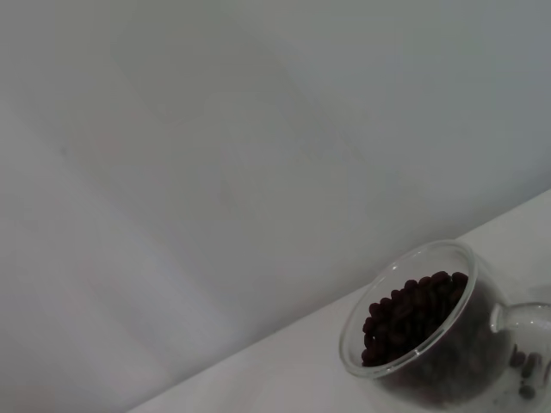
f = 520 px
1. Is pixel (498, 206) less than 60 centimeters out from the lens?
Yes.
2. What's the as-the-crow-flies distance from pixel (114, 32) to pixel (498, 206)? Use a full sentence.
The distance separating pixel (114, 32) and pixel (498, 206) is roughly 36.1 centimeters.
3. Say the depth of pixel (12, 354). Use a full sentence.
The z-distance from the camera to pixel (12, 354) is 71.5 centimeters.
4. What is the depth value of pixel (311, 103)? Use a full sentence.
From the lens, pixel (311, 103) is about 44.3 centimeters away.
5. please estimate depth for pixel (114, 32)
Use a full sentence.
The camera sees pixel (114, 32) at a depth of 43.9 centimeters.
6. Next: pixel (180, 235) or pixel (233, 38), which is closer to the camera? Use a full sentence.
Of pixel (180, 235) and pixel (233, 38), the lower depth value goes to pixel (233, 38).
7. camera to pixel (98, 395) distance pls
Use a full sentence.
Pixel (98, 395) lies at roughly 74.2 centimeters from the camera.
